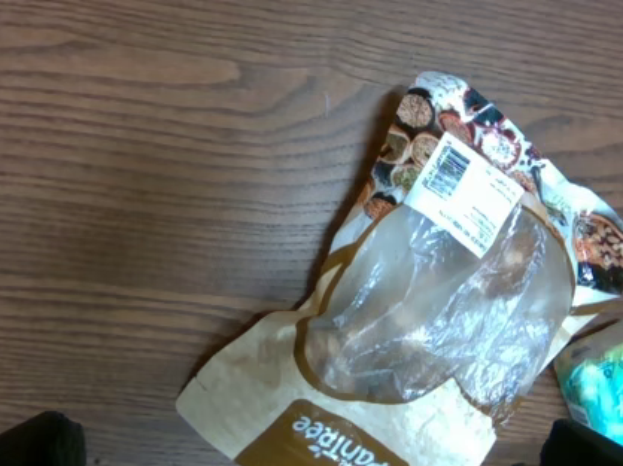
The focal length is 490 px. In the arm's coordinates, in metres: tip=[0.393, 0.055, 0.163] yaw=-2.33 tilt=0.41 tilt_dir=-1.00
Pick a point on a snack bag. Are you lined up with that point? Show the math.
Snack bag: at (355, 396)
Spot straight below the gripper: (276, 319)
Offset right in the image ≈ 0.035 m
Offset up in the image ≈ -0.033 m
Image right, in the arm's axes = (cos(yaw), sin(yaw)) = (cos(-2.33), sin(-2.33)) = (-0.688, -0.725)
Image up, in the arm's axes = (-sin(yaw), cos(yaw)) = (0.725, -0.688)
Move = offset right · image right + offset up · image up = 0.035 · (-0.688, -0.725) + (-0.033) · (0.725, -0.688) = (-0.048, -0.003) m
Target = tip + move = (0.393, 0.055) + (-0.048, -0.003) = (0.345, 0.052) m
Distance to move = √((-0.048)² + (-0.003)²) = 0.048 m
Lined up (within 0.02 m)? 0.048 ≥ 0.02, so no
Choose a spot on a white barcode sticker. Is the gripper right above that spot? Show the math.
White barcode sticker: at (464, 194)
Spot straight below the gripper: (276, 319)
Offset right in the image ≈ 0.084 m
Offset up in the image ≈ 0.061 m
Image right, in the arm's axes = (cos(yaw), sin(yaw)) = (cos(-2.33), sin(-2.33)) = (-0.688, -0.725)
Image up, in the arm's axes = (-sin(yaw), cos(yaw)) = (0.725, -0.688)
Move = offset right · image right + offset up · image up = 0.084 · (-0.688, -0.725) + 0.061 · (0.725, -0.688) = (-0.014, -0.103) m
Target = tip + move = (0.393, 0.055) + (-0.014, -0.103) = (0.379, -0.048) m
Distance to move = √((-0.014)² + (-0.103)²) = 0.104 m
Lined up (within 0.02 m)? 0.104 ≥ 0.02, so no
